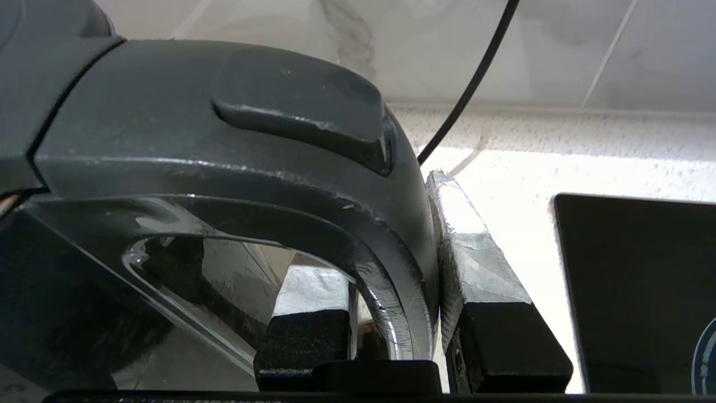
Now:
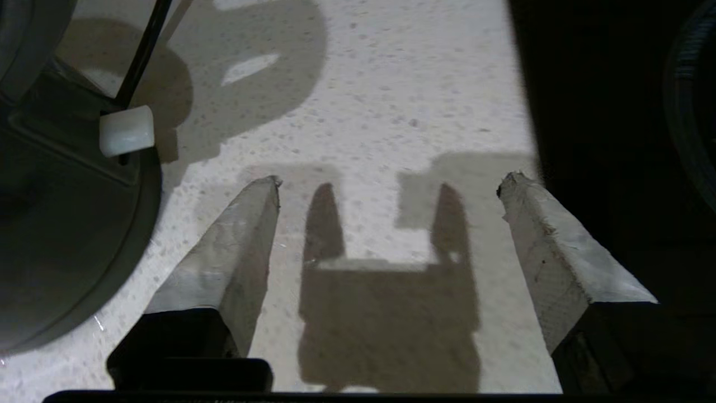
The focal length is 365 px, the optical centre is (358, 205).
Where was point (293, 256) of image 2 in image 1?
out of view
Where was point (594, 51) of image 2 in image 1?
[635, 330]
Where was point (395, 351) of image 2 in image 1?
out of view
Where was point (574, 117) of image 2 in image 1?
[621, 385]
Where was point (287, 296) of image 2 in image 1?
out of view
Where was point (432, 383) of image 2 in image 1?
out of view
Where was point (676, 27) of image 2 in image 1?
[699, 322]
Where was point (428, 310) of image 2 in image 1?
out of view
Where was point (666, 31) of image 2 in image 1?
[691, 324]
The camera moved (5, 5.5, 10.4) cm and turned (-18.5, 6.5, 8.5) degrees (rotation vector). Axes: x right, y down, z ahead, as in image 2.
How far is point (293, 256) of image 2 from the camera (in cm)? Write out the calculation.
In image 1: out of view, so can't triangulate
Depth ≈ 17.3 cm
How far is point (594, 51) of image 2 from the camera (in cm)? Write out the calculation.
In image 1: (635, 330)
Lens distortion: small
With the camera's turn undone = (635, 330) rotated by (18.5, -6.5, -8.5) degrees = (572, 169)
Shift in y = 169 − 51 = 118 px
Pixels from centre = 169 − 205 = -36 px
Depth = (focal length × move down − pixels from centre × move ahead) ÷ shift = (365 × 5.5 − (-36) × 10.4) ÷ 118 = (2007.5 − (-374.4)) ÷ 118 = 2381.9 ÷ 118 = 20.2 cm
